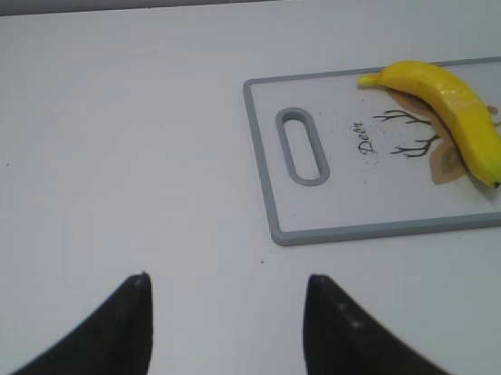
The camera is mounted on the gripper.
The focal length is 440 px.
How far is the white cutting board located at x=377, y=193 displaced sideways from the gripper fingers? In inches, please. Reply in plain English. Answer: The lateral shift required before the jaws line up with the white cutting board located at x=377, y=193 is 5.6 in to the right.
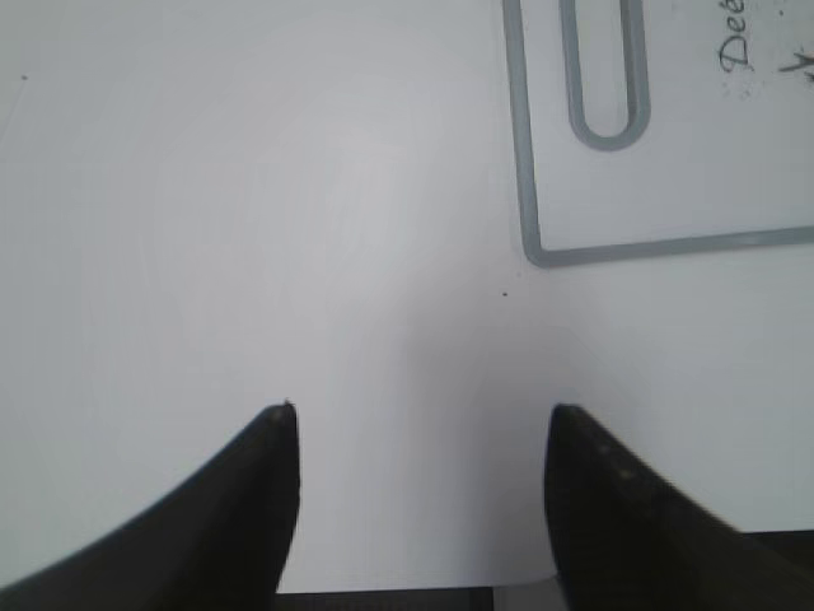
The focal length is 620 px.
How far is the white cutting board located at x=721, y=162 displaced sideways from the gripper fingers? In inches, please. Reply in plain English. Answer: The lateral shift required before the jaws line up with the white cutting board located at x=721, y=162 is 6.0 in to the right.
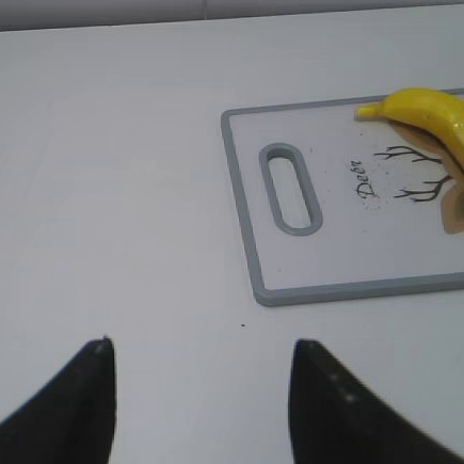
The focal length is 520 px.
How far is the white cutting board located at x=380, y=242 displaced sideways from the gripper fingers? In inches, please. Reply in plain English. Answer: The lateral shift required before the jaws line up with the white cutting board located at x=380, y=242 is 5.7 in to the right.
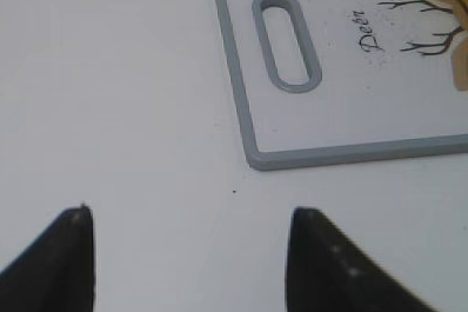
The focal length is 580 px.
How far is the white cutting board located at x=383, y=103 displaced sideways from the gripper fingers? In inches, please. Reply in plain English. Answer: The lateral shift required before the jaws line up with the white cutting board located at x=383, y=103 is 5.6 in to the right.
